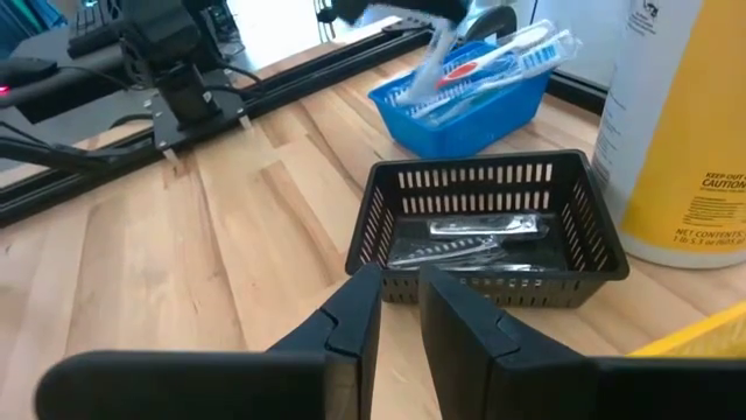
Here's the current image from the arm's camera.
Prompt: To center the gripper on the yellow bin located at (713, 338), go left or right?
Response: Confirmed: right.

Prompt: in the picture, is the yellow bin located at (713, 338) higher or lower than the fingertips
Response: In the picture, the yellow bin located at (713, 338) appears lower than the fingertips.

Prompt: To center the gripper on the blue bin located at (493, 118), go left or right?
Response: Confirmed: right.

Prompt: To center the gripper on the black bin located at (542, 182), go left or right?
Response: Confirmed: right.

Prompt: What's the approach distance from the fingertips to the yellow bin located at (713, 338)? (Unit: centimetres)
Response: 4.2 cm from the fingertips.

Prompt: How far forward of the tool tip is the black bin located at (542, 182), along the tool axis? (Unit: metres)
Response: 0.179 m.

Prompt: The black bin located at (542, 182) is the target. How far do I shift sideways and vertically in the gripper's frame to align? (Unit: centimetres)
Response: You'd move 11.9 cm to the right and 2.3 cm down.

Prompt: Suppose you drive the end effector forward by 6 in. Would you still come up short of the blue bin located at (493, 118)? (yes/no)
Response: yes

